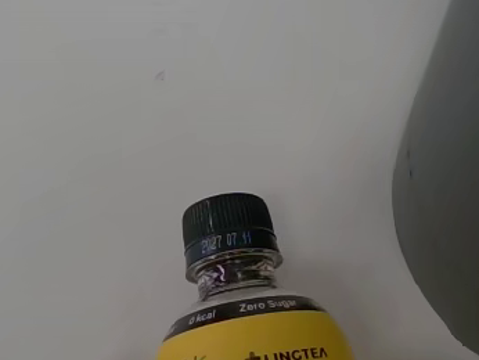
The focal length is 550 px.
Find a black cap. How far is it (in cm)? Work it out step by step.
Location: (224, 222)
Endpoints: (184, 239), (270, 218)
Apparent span = sqrt((270 - 184)^2 + (239 - 218)^2) = 89 px
Physical span: about 2.9 cm
Distance from the camera = focal length * physical span / apparent span = 550 * 2.9 / 89 = 17.9 cm
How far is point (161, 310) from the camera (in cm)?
20.9
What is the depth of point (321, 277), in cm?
21.5
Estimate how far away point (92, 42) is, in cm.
24.6
